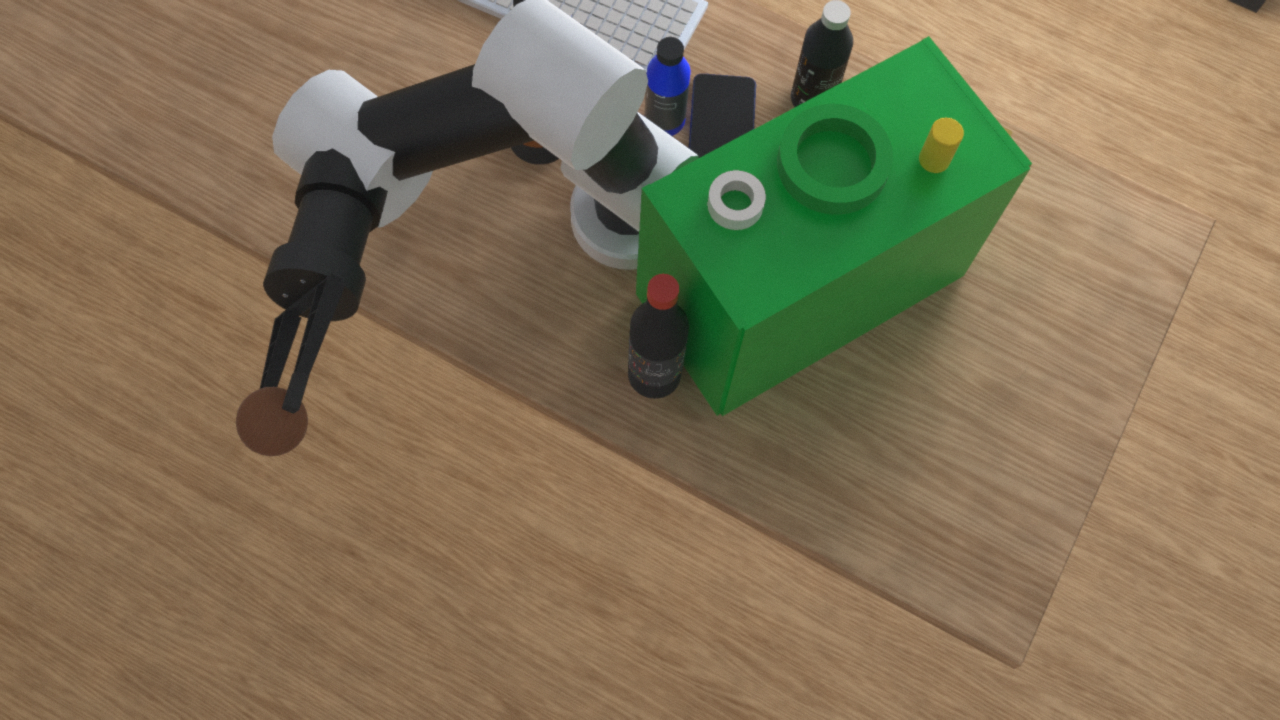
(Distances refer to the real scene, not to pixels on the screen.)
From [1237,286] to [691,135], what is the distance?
1266 millimetres

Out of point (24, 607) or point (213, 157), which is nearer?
point (213, 157)

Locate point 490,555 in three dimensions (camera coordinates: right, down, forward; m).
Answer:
(-0.243, 0.317, 2.077)

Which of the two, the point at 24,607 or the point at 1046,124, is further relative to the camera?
the point at 1046,124

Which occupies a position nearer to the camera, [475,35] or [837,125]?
[837,125]

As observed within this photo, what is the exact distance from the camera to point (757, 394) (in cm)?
141.6

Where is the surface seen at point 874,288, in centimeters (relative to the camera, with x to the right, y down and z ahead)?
(24.0, -7.3, 130.8)

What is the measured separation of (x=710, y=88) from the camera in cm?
155.5

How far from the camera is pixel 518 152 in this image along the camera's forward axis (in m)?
1.510

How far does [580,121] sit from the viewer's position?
1037 mm

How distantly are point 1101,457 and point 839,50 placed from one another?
53.7 cm

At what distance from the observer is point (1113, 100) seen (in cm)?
242.1

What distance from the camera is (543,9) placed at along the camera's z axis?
1069mm

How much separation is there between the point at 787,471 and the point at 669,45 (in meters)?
0.486

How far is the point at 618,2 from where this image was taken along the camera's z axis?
158.6 centimetres

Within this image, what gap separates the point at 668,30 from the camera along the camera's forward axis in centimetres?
157.3

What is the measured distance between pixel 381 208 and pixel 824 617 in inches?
46.49
